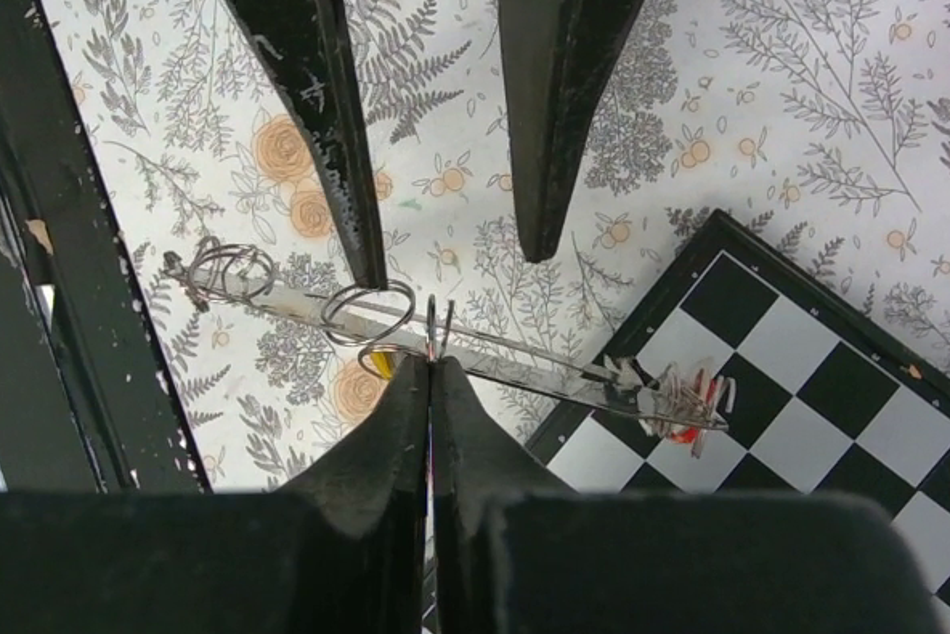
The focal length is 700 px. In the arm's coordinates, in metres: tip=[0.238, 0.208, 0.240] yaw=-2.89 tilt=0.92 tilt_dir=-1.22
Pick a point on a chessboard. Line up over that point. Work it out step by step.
Chessboard: pixel (851, 419)
Going straight down, the gripper lands at: (496, 331)
Offset right in the picture ~ 0.174 m
Offset up in the picture ~ -0.044 m
Picture right, in the arm's axes = (cos(yaw), sin(yaw)) = (cos(-2.89), sin(-2.89)) = (-0.969, -0.249)
Picture up, in the arm's axes = (-sin(yaw), cos(yaw)) = (0.249, -0.969)
Move = offset right * picture right + offset up * picture up = 0.174 * (-0.969, -0.249) + (-0.044) * (0.249, -0.969) = (-0.180, -0.001) m
Goal = tip + move = (0.238, 0.208) + (-0.180, -0.001) = (0.058, 0.207) m
Distance to move = sqrt((-0.180)**2 + (-0.001)**2) = 0.180 m
Lined up before the move (within 0.02 m)? 0.180 >= 0.02, so no
